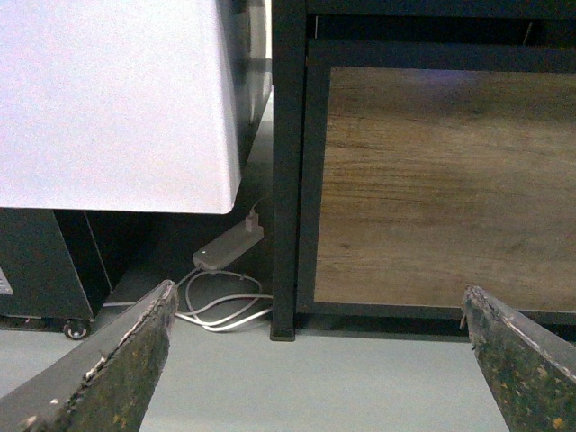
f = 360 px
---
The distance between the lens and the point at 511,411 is 8.1 centimeters.
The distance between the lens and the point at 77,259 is 66.3 centimeters.
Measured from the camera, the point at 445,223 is 53.0 centimeters away.
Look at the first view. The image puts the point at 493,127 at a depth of 44.8 centimeters.
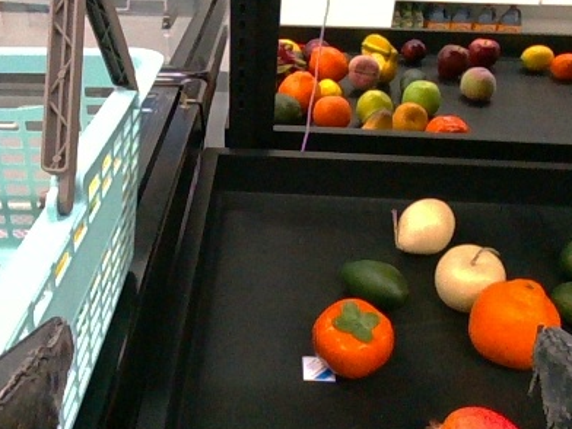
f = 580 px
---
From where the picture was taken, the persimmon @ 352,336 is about 61.4 centimeters away.
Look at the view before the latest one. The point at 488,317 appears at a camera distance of 8.8 centimeters.
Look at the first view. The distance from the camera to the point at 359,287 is 61.8 centimeters.
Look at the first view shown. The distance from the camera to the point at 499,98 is 43.0 centimeters.
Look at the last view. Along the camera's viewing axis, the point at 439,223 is 82.6 centimeters out.
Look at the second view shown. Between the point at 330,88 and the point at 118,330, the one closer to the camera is the point at 118,330.
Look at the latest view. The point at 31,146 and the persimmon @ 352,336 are 36.6 centimeters apart.
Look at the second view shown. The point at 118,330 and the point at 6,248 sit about 15.6 centimeters from each other.
